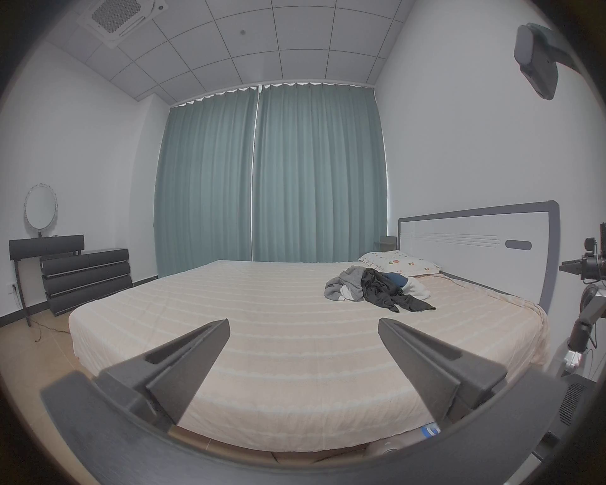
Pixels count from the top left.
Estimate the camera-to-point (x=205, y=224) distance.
194.9 cm
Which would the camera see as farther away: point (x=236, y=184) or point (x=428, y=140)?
Point (x=236, y=184)
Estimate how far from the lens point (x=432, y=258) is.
105.4 cm
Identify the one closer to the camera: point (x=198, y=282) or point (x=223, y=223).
Point (x=198, y=282)
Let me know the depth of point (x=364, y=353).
36.1 cm
